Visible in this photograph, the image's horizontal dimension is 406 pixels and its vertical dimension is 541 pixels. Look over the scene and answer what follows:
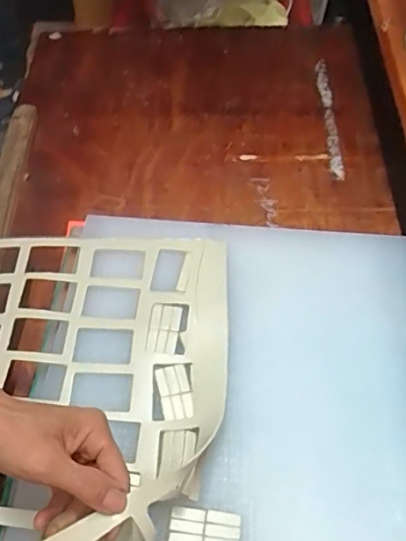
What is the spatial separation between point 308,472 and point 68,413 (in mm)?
213

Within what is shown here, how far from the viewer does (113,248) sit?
54.5cm

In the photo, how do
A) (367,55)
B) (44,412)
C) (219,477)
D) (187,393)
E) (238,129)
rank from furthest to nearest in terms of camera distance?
(367,55), (238,129), (187,393), (219,477), (44,412)

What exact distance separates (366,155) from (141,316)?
38.1cm

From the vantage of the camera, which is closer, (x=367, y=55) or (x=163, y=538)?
(x=163, y=538)

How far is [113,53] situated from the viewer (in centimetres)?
84.2

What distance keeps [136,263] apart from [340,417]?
9.81 inches

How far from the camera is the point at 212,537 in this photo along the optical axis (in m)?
0.381

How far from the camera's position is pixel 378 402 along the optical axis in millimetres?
466

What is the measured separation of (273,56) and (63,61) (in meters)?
0.324

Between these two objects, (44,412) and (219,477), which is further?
(219,477)

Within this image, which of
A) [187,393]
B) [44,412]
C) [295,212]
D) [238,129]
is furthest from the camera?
[238,129]

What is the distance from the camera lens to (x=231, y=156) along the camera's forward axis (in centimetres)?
69.9

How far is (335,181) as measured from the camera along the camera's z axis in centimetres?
67.6

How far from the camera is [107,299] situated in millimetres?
512

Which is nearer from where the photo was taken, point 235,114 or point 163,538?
point 163,538

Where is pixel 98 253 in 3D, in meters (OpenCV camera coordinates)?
(-0.110, -0.015, 0.539)

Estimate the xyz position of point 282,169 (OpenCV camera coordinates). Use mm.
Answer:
(98, -122, 687)

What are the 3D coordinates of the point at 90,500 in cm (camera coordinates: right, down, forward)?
(-7.5, 15.3, 32.3)

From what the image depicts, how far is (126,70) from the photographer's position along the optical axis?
81.0cm

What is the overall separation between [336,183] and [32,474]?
50.7 cm

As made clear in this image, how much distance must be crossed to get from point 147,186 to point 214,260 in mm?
169

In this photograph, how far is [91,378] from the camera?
0.461m
